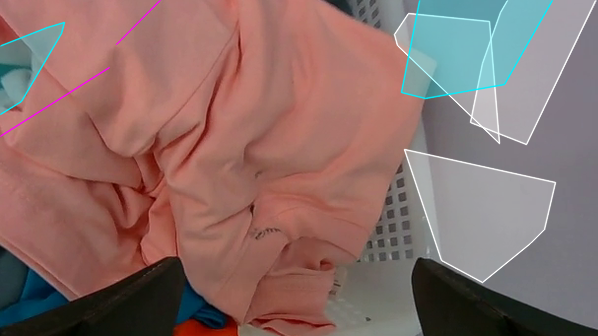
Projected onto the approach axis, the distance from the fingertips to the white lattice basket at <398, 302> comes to 55 millimetres.
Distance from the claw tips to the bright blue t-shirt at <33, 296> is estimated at 125 millimetres.
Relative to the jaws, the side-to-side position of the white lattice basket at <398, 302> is 75 millimetres right.
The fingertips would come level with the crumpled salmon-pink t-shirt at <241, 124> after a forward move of 91 millimetres.
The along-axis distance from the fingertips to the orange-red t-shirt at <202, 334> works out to 14 millimetres.
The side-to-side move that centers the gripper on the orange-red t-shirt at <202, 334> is 56 millimetres left.
